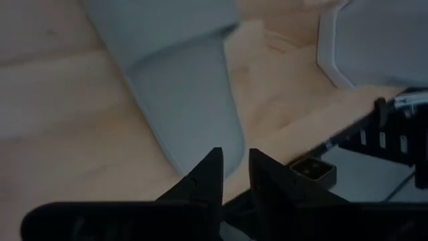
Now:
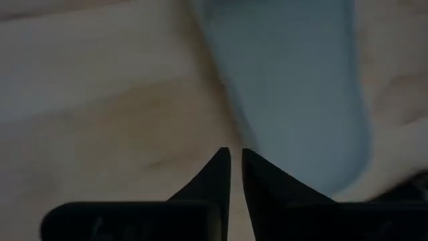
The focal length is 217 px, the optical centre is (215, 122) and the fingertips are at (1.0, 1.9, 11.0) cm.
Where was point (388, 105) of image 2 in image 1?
[265, 116]
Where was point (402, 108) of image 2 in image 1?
[275, 118]
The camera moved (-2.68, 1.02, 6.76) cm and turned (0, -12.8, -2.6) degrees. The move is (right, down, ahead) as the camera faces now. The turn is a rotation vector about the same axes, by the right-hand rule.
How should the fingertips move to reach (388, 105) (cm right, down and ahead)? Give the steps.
Match in image 1: (265, 116)
Lens distortion: small
Without the rotation = (265, 116) rotated by (0, 12.8, 2.6) degrees = (320, 119)
Disparity in x = 320 - 388 = -68 px
Pixels from centre = 320 - 215 = 105 px
Depth = (focal length * move right - pixels from centre * move ahead) / disparity = (217 * (-2.68) - 105 * 6.76) / (-68) = (-581.56 - 709.8) / (-68) = -1291.36 / (-68) = 19.0 cm
Right of the camera ≈ 15.3 cm
Down from the camera ≈ -1.5 cm
Offset = (right, down, depth) - fingertips = (15.3, -1.5, 19.0) - (1.0, 1.9, 11.0) = (14.3, -3.4, 8.0) cm
Would the fingertips close on that exact spot? no
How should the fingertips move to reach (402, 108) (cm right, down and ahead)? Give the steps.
Match in image 1: (275, 118)
Lens distortion: small
Without the rotation = (275, 118) rotated by (0, 12.8, 2.6) degrees = (332, 122)
Disparity in x = 332 - 402 = -70 px
Pixels from centre = 332 - 215 = 117 px
Depth = (focal length * move right - pixels from centre * move ahead) / disparity = (217 * (-2.68) - 117 * 6.76) / (-70) = (-581.56 - 790.92) / (-70) = -1372.48 / (-70) = 19.6 cm
Right of the camera ≈ 17.2 cm
Down from the camera ≈ -1.3 cm
Offset = (right, down, depth) - fingertips = (17.2, -1.3, 19.6) - (1.0, 1.9, 11.0) = (16.2, -3.2, 8.6) cm
Would the fingertips close on that exact spot? no
